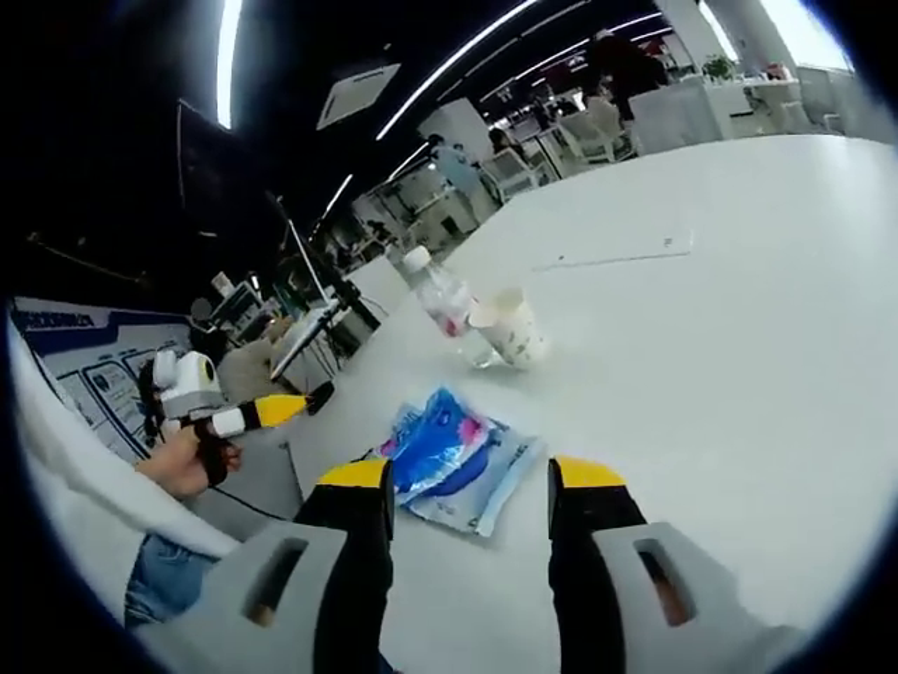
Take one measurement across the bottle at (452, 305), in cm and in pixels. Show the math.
Actual span ≈ 5.2 cm
Edges: (434, 318), (470, 294)
Apparent span = √((470 - 434)² + (318 - 294)²) = 43 px
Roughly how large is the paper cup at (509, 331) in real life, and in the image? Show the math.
Actual span ≈ 9.2 cm
Edges: (491, 299), (530, 367)
Apparent span = √((530 - 491)² + (367 - 299)²) = 78 px
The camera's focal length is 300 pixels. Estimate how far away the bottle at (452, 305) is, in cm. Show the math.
Distance = focal length × actual span / apparent span = 300 × 5.2 / 43 = 36.3 cm
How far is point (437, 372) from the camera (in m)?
0.46
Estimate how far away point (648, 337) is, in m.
0.26
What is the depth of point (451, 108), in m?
4.60
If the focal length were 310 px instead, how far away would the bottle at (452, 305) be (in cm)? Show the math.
Distance = focal length × actual span / apparent span = 310 × 5.2 / 43 = 37.5 cm
